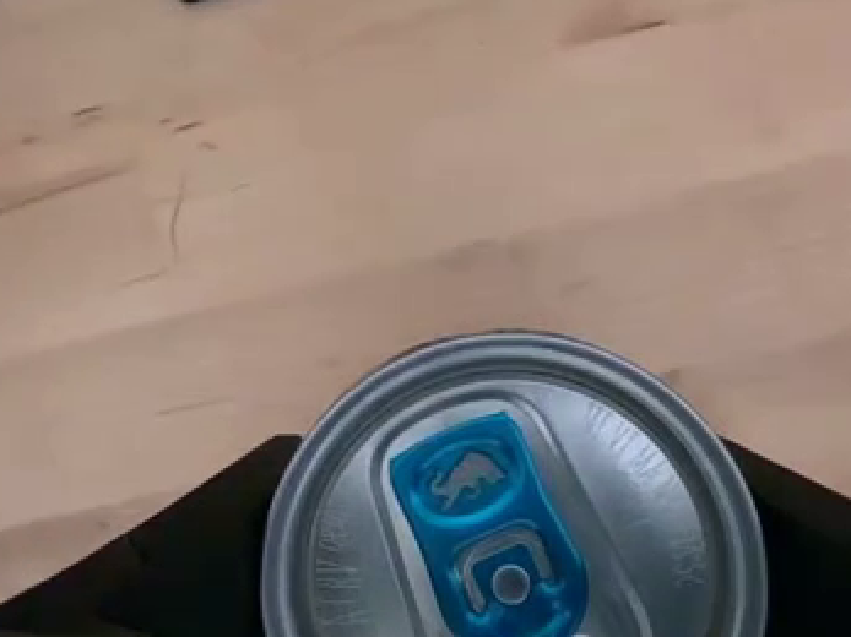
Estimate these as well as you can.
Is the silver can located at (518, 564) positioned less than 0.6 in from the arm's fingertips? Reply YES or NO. NO
